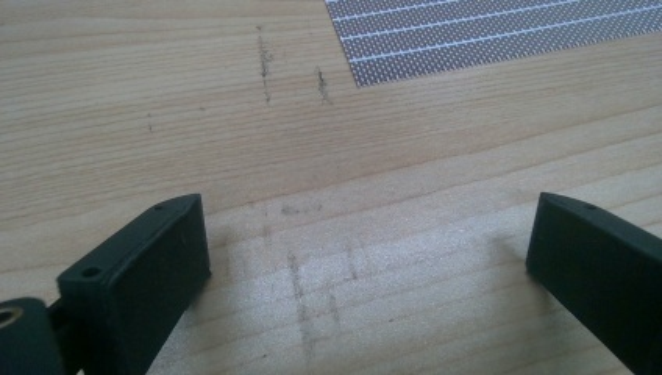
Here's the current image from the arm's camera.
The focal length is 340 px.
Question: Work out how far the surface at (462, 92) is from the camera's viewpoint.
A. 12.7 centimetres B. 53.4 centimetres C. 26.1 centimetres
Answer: A.

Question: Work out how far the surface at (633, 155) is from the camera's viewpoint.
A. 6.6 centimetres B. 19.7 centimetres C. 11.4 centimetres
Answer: C.

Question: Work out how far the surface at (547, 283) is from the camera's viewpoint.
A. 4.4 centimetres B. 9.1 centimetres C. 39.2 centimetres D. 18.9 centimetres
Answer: B.

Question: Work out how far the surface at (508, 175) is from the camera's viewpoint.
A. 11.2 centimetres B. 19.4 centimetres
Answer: A.

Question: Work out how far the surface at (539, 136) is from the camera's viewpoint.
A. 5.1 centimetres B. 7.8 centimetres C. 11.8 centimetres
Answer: C.

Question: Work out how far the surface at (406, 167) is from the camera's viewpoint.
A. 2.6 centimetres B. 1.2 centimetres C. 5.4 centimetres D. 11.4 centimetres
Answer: D.

